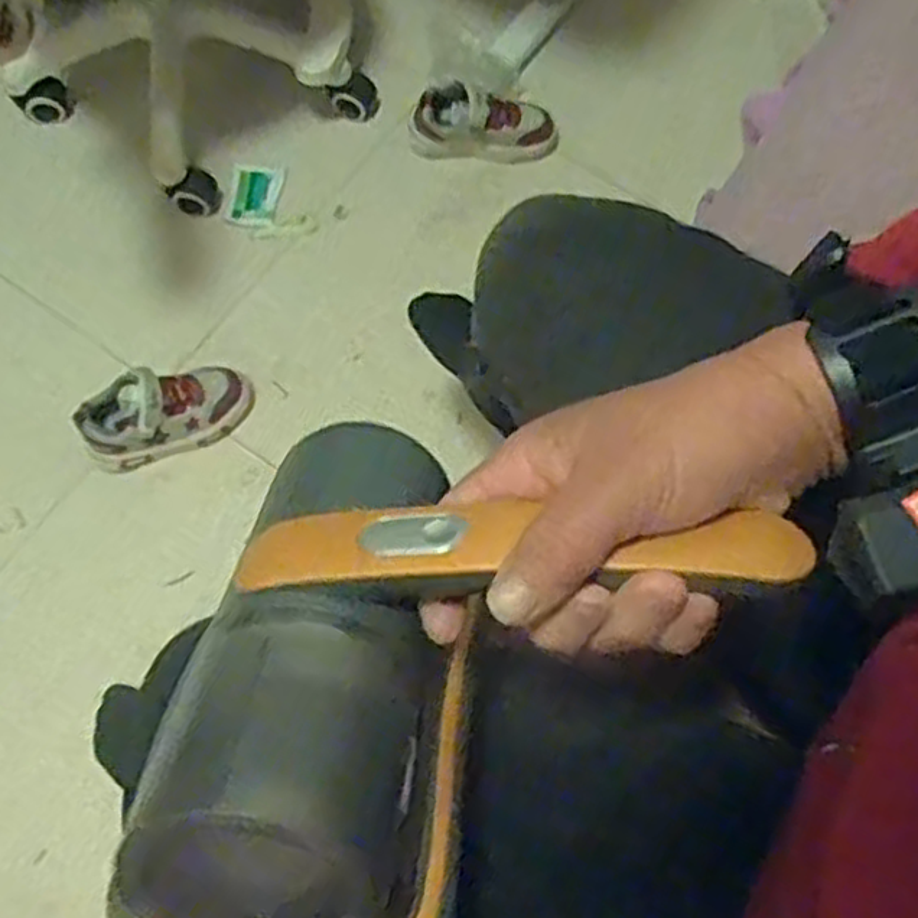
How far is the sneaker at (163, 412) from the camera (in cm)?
111.8
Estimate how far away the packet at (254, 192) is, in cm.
129.2
